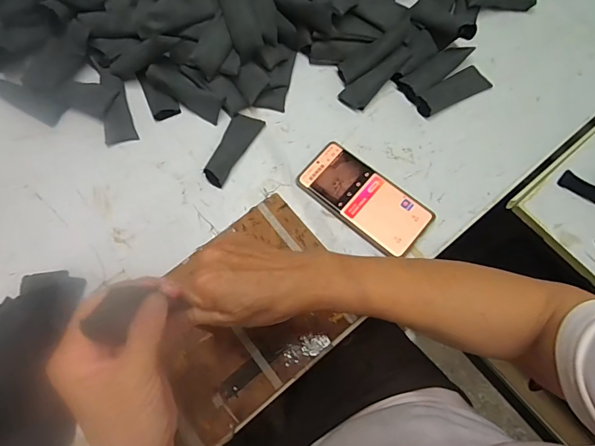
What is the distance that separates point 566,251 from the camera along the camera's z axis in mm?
465

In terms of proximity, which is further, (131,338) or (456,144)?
(456,144)

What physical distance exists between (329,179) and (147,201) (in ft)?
0.749

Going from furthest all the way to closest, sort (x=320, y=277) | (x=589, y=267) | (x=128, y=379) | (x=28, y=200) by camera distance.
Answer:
(x=28, y=200) > (x=589, y=267) > (x=320, y=277) > (x=128, y=379)

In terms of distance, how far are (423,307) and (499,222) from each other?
1.016ft

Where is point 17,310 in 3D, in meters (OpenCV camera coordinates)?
(-0.319, 0.100, 0.458)

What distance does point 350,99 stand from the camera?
0.538 meters

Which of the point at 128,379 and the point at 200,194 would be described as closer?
the point at 128,379

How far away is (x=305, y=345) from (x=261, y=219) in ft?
0.501

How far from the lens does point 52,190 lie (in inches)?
20.20

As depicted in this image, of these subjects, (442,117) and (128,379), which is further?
(442,117)

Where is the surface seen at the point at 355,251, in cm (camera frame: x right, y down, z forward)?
(6.9, 3.3, 47.4)

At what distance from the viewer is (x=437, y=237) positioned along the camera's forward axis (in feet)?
1.564

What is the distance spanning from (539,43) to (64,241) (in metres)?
0.699

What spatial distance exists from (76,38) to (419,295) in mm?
534

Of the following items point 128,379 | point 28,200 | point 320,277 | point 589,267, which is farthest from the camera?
point 28,200

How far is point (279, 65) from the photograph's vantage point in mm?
546

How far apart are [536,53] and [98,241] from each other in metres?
0.647

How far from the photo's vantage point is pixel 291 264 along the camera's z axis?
0.982ft

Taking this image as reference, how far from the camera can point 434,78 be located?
533mm

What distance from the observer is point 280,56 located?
1.799 ft

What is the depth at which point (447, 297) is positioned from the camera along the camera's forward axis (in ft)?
1.014

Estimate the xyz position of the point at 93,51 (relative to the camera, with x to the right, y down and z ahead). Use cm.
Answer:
(-28.2, -23.7, 55.5)
